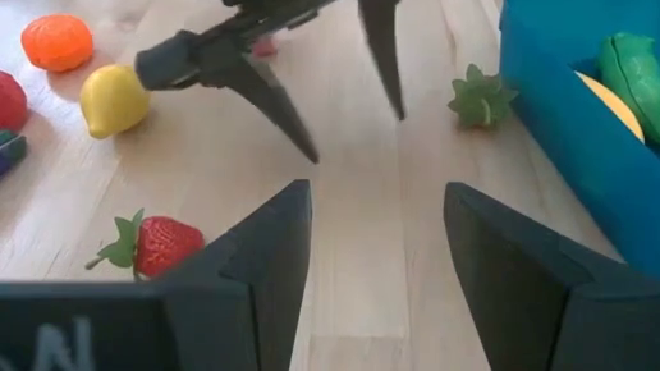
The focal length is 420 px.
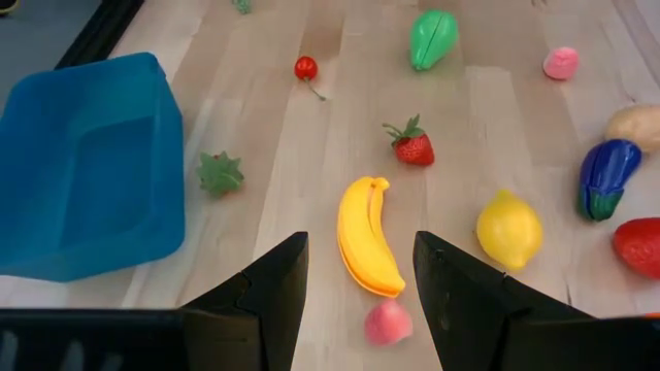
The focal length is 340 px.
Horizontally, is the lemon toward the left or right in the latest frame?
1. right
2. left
1.
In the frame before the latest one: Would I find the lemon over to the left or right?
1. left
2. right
1.
